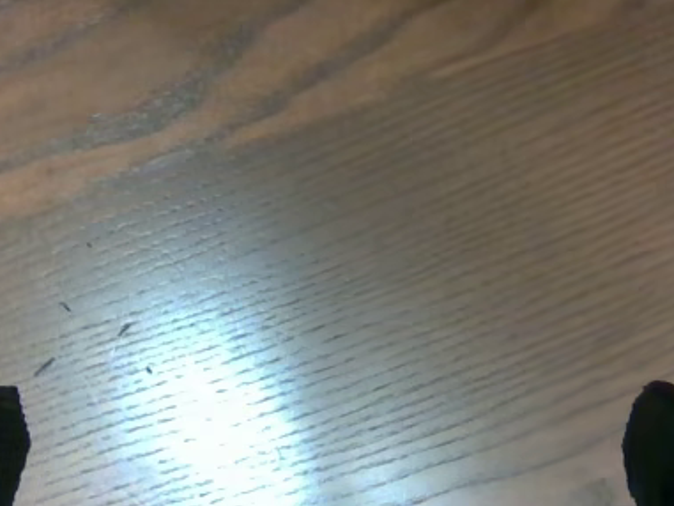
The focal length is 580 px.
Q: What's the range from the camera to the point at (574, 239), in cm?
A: 21.8
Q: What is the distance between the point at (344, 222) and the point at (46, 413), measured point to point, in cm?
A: 13.6
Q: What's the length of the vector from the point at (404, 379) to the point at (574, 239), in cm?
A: 8.2
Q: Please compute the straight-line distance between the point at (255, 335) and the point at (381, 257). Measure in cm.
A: 5.5
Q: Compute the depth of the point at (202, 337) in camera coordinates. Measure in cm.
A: 21.3
